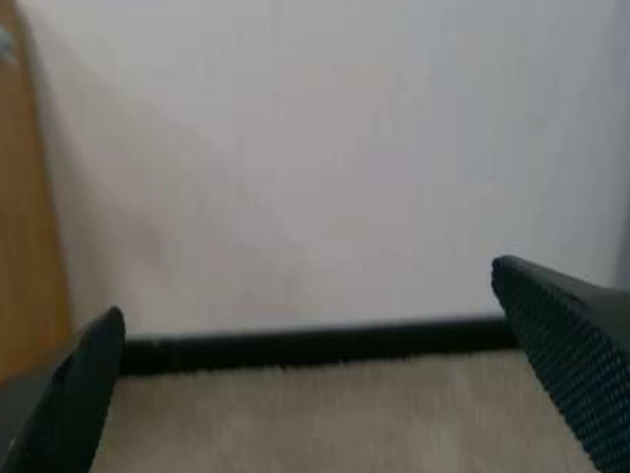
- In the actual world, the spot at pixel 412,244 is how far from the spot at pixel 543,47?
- Roughly 24.6 centimeters in a straight line.
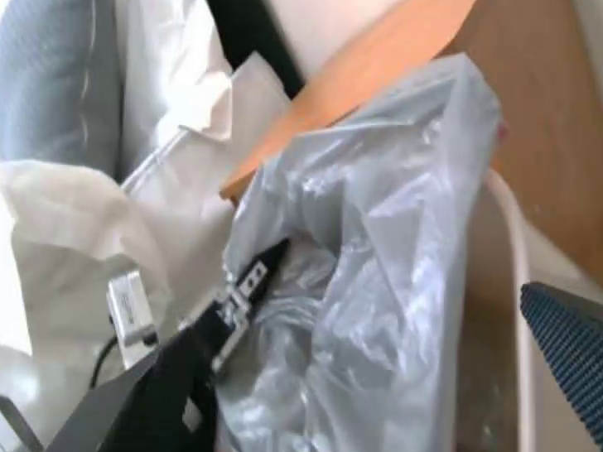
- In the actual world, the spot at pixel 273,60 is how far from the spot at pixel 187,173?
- Roughly 27.0 centimeters in a straight line.
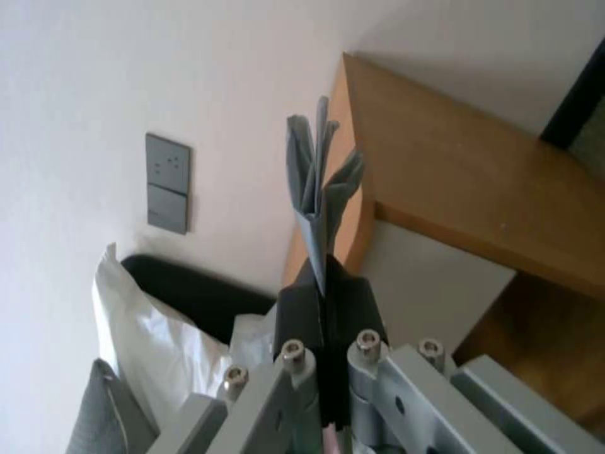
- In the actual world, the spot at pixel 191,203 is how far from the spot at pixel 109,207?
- Roughly 19.2 centimeters in a straight line.
